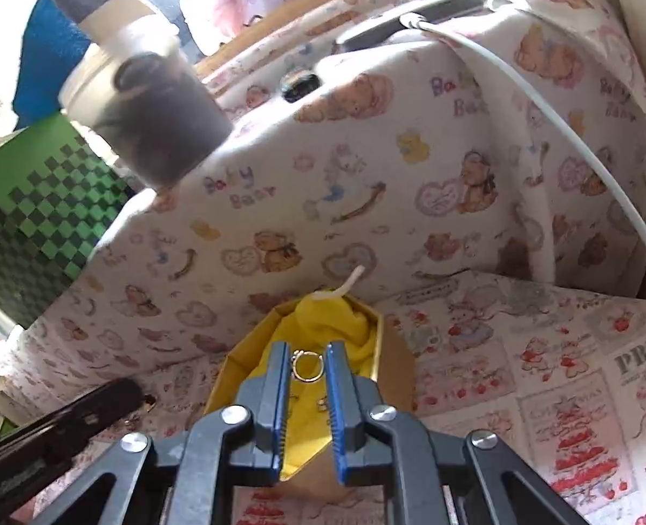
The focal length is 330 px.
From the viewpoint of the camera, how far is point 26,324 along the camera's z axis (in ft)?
0.817

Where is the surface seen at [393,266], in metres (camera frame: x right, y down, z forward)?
(0.046, 0.002, 0.215)

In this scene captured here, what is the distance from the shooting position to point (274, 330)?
22.4 centimetres

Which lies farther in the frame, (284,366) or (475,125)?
(475,125)

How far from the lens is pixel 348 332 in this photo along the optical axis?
171mm

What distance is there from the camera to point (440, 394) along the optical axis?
16.1 centimetres

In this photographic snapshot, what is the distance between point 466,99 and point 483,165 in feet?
0.134

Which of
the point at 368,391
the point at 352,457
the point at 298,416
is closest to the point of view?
the point at 352,457

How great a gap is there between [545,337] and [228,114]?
0.277 meters

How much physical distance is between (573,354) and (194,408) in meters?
0.278

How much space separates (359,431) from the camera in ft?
0.244

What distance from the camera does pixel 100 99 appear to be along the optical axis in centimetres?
15.1

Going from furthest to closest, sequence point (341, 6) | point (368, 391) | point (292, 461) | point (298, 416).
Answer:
point (341, 6) → point (298, 416) → point (292, 461) → point (368, 391)

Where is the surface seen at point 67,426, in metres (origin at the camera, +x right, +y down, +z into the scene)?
(-0.105, 0.068, 0.093)

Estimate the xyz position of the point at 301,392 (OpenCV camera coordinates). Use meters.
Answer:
(-0.012, 0.078, 0.187)

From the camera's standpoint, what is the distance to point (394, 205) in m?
0.177

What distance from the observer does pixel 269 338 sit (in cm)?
22.4

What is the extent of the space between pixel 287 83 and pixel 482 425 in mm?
212

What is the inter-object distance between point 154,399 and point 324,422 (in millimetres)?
214

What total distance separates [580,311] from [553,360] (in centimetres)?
3.9

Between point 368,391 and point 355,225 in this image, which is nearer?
point 368,391

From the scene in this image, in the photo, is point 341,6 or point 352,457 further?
point 341,6

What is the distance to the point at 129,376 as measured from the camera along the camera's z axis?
335mm
